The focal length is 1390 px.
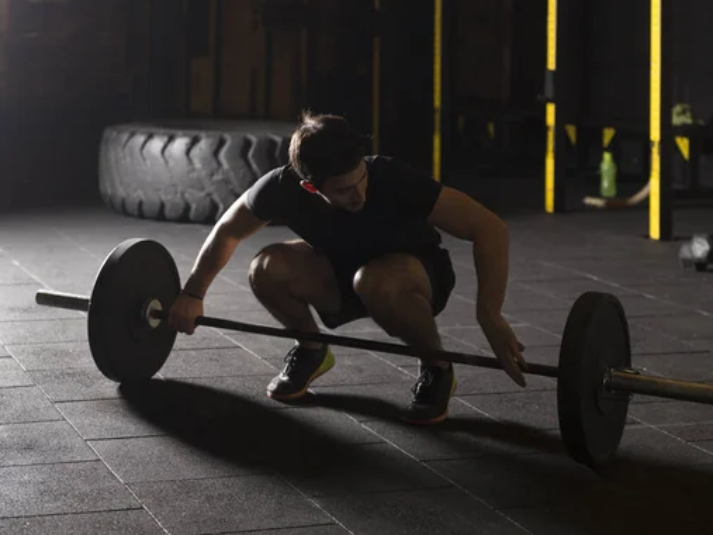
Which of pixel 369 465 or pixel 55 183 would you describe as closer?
pixel 369 465

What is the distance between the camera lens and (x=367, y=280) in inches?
122

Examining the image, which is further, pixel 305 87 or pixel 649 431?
pixel 305 87

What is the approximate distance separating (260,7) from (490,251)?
5850 mm

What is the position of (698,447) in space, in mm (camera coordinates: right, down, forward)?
(730, 383, 2962)

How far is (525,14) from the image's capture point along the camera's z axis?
891cm

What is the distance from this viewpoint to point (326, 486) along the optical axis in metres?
2.68

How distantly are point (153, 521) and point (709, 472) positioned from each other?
1115 mm

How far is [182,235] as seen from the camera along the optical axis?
6.16 meters

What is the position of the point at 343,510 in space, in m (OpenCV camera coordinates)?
(-0.02, 0.44, 2.54)

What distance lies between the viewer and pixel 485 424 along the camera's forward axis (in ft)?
10.3

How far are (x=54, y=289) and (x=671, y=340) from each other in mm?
2102

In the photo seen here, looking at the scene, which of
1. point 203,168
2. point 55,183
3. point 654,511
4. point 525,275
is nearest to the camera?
point 654,511

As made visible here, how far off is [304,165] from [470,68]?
639cm

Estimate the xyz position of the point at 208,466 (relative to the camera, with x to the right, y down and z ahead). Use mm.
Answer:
(-297, 400, 2797)

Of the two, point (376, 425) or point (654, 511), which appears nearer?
point (654, 511)

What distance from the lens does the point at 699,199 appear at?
7419 mm

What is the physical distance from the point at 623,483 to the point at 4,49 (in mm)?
6245

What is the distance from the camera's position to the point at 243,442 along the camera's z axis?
117 inches

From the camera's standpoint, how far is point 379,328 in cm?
423

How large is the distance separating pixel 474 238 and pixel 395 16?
5.87 meters

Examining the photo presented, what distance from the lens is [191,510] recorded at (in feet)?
8.30

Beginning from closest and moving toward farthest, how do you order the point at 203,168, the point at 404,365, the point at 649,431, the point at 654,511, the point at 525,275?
the point at 654,511, the point at 649,431, the point at 404,365, the point at 525,275, the point at 203,168
